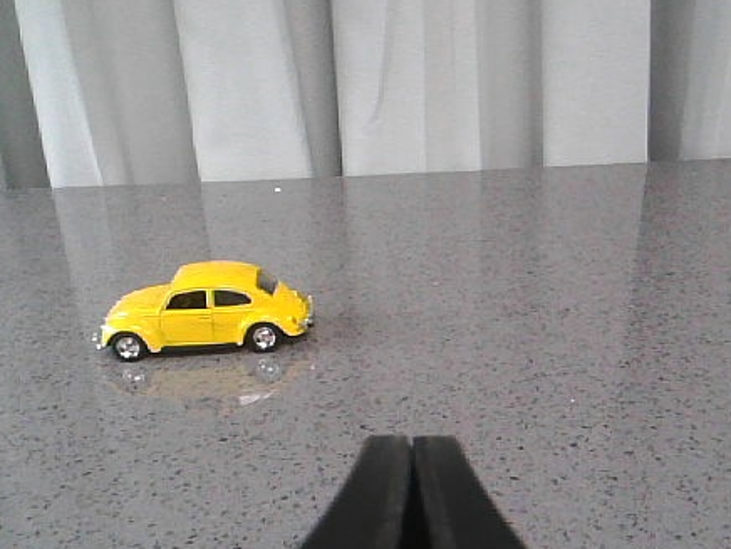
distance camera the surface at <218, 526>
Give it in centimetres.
approximately 30.1 centimeters

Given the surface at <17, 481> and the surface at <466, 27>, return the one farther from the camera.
the surface at <466, 27>

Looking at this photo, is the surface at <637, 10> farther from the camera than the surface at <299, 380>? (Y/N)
Y

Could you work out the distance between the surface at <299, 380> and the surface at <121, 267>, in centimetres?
approximately 21.4 centimeters

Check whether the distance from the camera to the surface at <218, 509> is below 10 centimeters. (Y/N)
N

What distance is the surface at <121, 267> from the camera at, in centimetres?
approximately 56.3 centimeters

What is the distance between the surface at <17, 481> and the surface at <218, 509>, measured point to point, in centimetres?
approximately 8.8 centimeters

